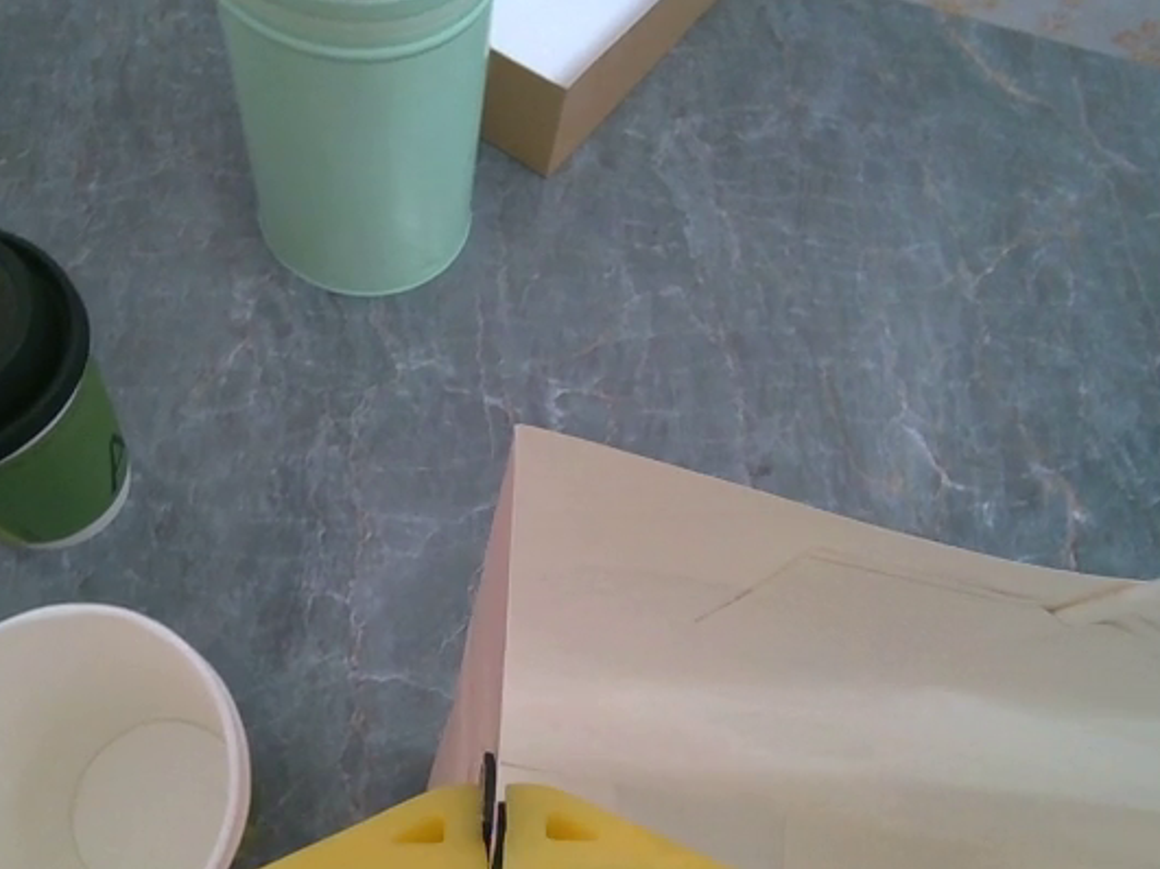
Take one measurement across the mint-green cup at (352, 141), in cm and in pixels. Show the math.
Real size ≈ 9.8 cm
Edges: (245, 141), (479, 141)
Size in the image = 479 - 245 = 234 px
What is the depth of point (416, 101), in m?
0.32
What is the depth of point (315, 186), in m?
0.35
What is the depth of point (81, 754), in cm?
29.4
